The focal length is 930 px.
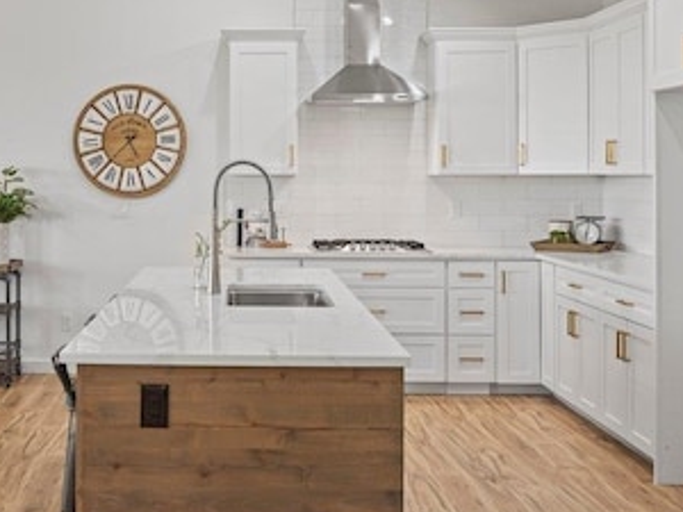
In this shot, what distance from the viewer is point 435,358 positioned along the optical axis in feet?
19.7

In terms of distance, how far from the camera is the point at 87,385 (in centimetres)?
246

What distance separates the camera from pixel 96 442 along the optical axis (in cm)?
248

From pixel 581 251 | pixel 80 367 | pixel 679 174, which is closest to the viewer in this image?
pixel 80 367

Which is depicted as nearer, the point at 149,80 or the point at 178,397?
the point at 178,397

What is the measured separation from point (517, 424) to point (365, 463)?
3.00 m

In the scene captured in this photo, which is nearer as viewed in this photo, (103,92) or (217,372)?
(217,372)

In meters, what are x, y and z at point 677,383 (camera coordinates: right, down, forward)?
(1.44, 0.55, 4.39)

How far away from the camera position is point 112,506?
249 centimetres

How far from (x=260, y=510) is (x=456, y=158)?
13.1 feet

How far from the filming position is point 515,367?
6.05m

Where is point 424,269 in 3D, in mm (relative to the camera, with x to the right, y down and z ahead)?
(498, 78, 5928)

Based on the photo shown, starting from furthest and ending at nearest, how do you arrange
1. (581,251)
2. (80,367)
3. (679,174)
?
(581,251), (679,174), (80,367)

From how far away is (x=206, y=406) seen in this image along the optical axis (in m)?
2.52

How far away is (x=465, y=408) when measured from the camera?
576 centimetres

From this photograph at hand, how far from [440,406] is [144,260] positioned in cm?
224

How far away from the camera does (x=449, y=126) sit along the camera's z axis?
6.17 meters

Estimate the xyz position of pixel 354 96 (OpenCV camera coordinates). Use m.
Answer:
(0.07, -1.02, 5.98)

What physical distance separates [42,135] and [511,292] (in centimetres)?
332

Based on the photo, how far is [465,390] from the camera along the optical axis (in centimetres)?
611

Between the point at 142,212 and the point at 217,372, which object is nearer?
the point at 217,372

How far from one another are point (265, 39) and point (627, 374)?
10.0 feet

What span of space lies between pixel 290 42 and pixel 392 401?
159 inches
